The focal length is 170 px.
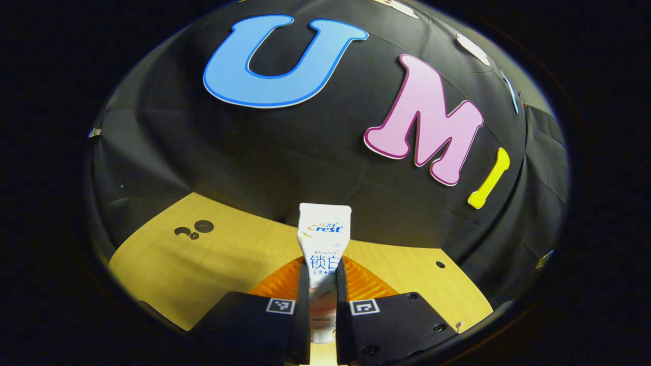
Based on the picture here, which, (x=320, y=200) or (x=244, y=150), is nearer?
(x=244, y=150)

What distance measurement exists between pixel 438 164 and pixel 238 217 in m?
0.57

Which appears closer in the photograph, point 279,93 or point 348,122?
point 279,93

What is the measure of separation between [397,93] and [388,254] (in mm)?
526

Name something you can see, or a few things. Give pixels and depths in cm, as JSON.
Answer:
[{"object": "white toothpaste tube", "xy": [324, 239], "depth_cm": 12.5}]

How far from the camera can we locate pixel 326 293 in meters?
0.10

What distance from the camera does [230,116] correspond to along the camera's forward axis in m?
0.27

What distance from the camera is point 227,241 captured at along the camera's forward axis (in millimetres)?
322

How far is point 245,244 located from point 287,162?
246 mm

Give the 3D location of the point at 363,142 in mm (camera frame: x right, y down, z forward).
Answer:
(77, -101, 311)

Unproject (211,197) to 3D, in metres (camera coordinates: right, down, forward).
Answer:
(-0.345, 0.038, 0.410)

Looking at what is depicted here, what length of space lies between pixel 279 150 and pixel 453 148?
427 millimetres

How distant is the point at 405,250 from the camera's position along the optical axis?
518 mm

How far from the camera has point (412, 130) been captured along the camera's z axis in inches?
11.62

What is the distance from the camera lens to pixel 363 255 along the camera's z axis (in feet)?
1.46

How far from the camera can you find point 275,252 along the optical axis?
35.6cm

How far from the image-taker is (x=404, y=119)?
0.928ft
